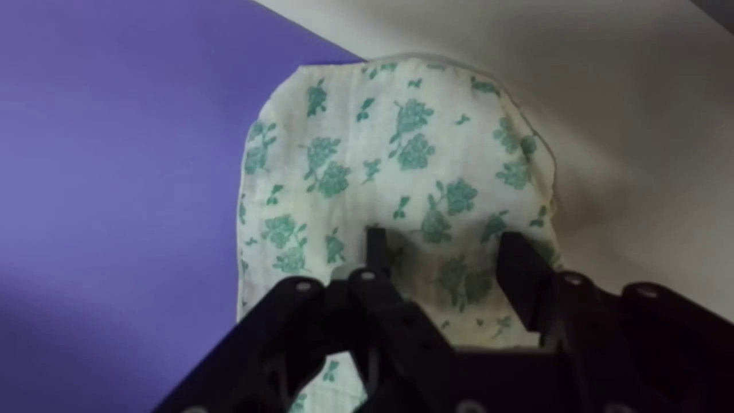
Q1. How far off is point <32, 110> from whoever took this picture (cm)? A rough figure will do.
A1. 17 centimetres.

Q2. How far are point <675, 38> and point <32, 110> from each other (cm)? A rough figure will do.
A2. 27 centimetres.

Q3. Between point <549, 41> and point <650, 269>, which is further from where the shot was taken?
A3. Point <650, 269>.

